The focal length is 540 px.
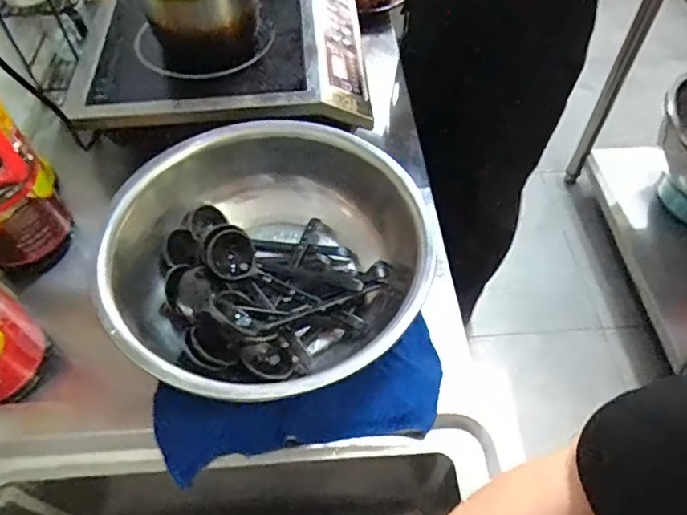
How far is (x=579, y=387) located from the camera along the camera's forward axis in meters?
1.463

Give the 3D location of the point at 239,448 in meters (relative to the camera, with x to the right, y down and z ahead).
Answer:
(-0.105, 0.193, 0.549)

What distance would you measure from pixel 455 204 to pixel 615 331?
0.636m

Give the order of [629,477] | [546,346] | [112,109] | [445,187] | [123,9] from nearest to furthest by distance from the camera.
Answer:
[629,477] → [112,109] → [123,9] → [445,187] → [546,346]

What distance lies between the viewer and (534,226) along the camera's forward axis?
1.530 metres

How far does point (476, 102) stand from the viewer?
3.347ft

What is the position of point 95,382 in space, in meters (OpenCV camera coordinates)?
(-0.313, 0.157, 0.683)

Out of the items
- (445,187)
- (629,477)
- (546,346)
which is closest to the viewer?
(629,477)

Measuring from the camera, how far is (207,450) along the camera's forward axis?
21.47 inches

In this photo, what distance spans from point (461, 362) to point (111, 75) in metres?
1.129

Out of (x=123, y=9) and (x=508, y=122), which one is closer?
(x=123, y=9)

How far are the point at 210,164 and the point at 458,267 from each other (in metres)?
0.805

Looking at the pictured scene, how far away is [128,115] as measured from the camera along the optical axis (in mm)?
732

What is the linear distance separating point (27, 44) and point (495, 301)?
3.964ft

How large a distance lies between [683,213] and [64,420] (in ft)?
4.956

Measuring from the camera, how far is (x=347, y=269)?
0.680 meters

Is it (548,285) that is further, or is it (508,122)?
(548,285)

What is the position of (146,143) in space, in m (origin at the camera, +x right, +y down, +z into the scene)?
(-0.296, -0.170, 0.815)

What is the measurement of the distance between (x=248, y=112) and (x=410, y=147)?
0.843ft

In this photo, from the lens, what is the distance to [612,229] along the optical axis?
5.109 feet

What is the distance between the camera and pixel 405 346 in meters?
0.596

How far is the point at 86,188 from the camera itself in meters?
0.824

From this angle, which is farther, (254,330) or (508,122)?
(508,122)
